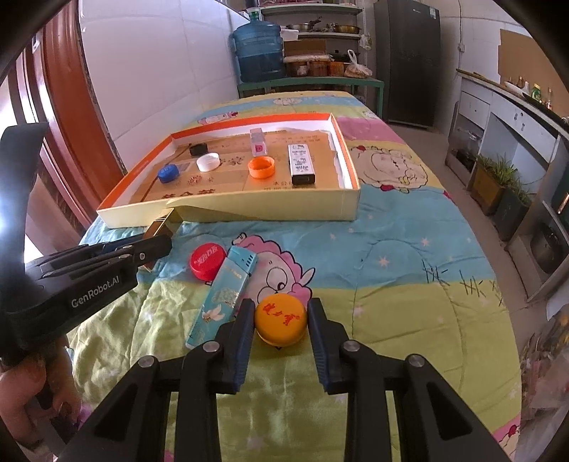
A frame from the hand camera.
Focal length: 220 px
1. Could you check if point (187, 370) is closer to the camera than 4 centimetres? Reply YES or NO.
NO
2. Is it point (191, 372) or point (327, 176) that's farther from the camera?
point (327, 176)
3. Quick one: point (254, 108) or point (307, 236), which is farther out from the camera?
point (254, 108)
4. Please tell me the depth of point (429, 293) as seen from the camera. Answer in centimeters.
13.1 centimetres
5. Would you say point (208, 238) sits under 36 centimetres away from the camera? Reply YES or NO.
YES
